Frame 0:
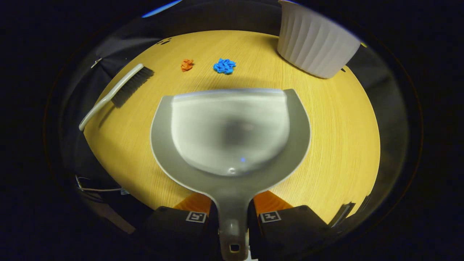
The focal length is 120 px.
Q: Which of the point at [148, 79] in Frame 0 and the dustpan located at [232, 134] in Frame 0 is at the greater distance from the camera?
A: The point at [148, 79] in Frame 0
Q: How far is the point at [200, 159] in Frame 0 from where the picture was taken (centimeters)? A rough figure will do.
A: Roughly 16 cm
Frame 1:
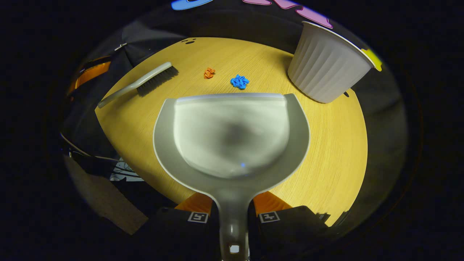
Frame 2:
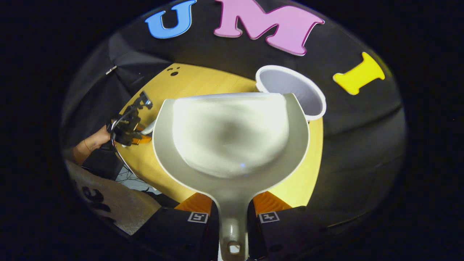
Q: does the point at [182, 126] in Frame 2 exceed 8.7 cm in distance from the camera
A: Yes
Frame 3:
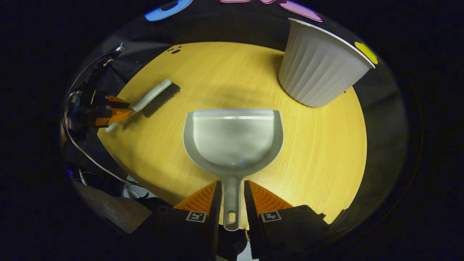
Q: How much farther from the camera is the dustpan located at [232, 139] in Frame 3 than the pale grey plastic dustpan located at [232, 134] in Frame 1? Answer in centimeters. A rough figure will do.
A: 4 cm
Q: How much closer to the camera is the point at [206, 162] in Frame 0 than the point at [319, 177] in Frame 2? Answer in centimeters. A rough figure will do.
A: 26 cm
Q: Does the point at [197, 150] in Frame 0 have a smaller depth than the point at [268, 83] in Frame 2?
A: Yes
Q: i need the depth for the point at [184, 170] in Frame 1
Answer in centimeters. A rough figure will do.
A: Roughly 13 cm
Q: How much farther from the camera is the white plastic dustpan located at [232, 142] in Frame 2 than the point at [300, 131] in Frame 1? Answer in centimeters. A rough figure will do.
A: 3 cm
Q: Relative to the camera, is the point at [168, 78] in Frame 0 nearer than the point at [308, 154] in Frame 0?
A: No
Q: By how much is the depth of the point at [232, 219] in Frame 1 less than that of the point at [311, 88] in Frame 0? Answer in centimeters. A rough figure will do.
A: 12 cm
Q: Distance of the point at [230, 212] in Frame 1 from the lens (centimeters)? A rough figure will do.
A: Roughly 8 cm
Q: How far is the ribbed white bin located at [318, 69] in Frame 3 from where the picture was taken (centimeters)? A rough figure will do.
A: Roughly 15 cm
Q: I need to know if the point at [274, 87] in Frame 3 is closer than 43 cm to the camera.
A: Yes
